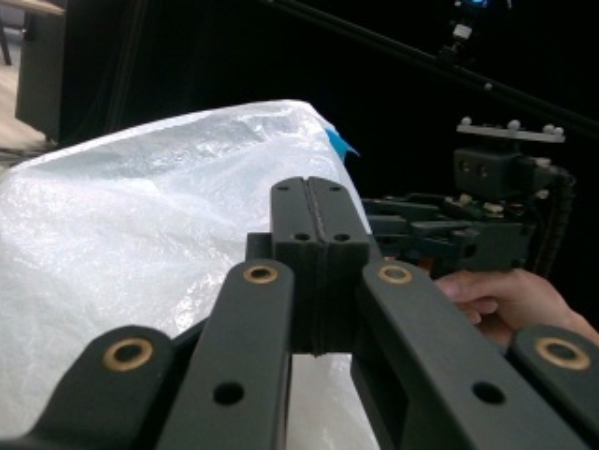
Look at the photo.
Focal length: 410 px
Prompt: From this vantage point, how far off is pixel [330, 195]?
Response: 11.9 centimetres.

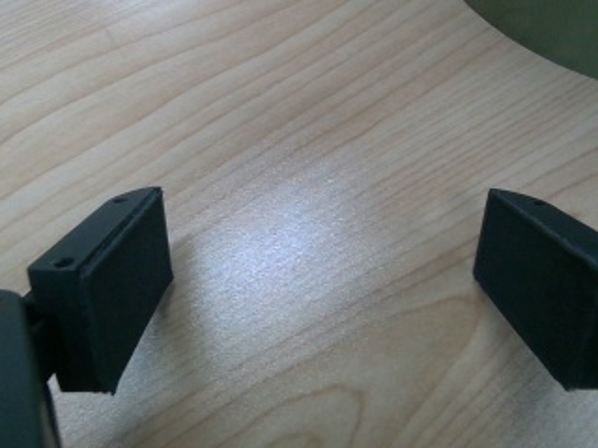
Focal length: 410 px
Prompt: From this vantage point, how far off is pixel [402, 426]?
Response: 9.0 centimetres.

